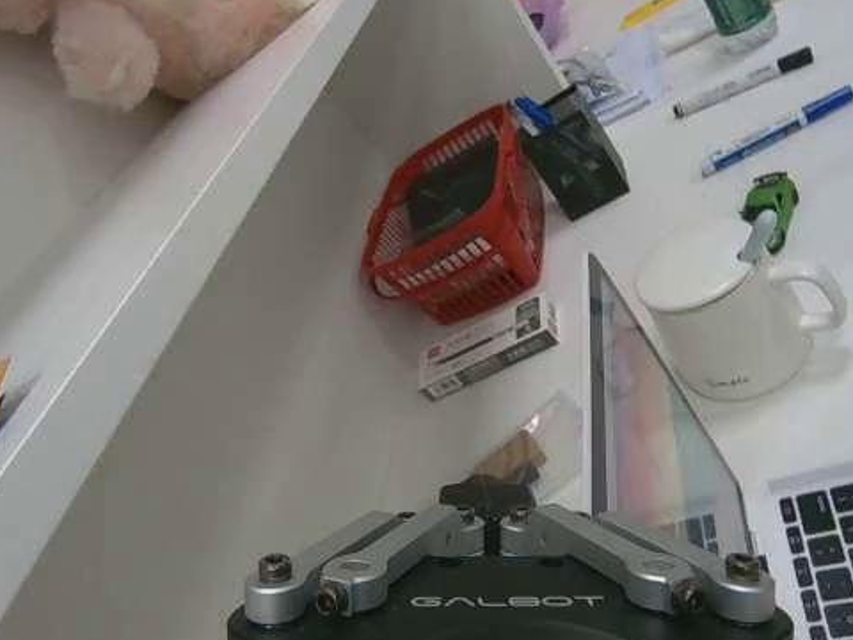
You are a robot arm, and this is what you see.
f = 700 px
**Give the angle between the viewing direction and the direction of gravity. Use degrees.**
62°

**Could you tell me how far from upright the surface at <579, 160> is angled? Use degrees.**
2°

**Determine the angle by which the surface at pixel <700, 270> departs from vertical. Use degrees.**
90°

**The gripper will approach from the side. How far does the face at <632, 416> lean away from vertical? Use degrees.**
1°

